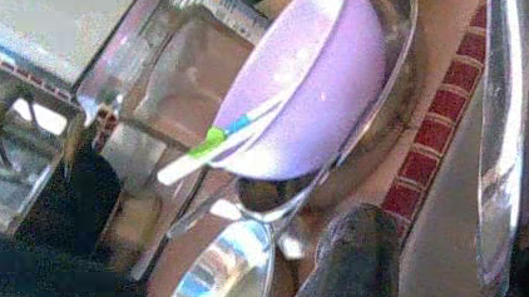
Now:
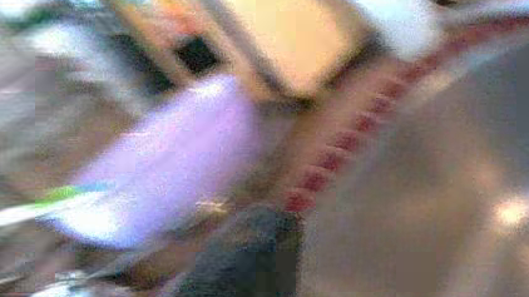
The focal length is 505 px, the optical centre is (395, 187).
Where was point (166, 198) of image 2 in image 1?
[317, 127]
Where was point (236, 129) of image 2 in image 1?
[364, 34]
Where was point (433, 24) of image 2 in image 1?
out of view
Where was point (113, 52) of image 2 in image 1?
out of view
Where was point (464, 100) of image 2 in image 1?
out of view
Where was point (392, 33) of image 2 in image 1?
out of view
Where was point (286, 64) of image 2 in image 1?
out of view
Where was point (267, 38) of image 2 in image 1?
out of view
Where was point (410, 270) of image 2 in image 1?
out of view
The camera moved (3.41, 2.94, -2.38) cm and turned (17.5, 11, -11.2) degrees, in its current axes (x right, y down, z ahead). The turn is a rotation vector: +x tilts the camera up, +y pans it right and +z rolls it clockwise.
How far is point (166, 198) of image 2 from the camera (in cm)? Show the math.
In image 1: (317, 127)
Lens distortion: small
With the camera's turn undone = (317, 127) rotated by (-17.5, -11, 11.2) degrees = (211, 258)
Shift in y = 258 − 198 = 60 px
Pixels from centre = 258 − 187 = 71 px
Depth = (focal length × move down − pixels from centre × move ahead) / shift = (505 × 2.94 − 71 × (-2.38)) / 60 = (1484.7 − (-168.98)) / 60 = 1653.68 / 60 = 27.6 cm
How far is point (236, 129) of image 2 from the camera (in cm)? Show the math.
In image 1: (364, 34)
Lens distortion: small
With the camera's turn undone = (364, 34) rotated by (-17.5, -11, 11.2) degrees = (283, 178)
Shift in y = 178 − 129 = 49 px
Pixels from centre = 178 − 187 = -9 px
Depth = (focal length × move down − pixels from centre × move ahead) / shift = (505 × 2.94 − (-9) × (-2.38)) / 49 = (1484.7 − 21.42) / 49 = 1463.28 / 49 = 29.9 cm
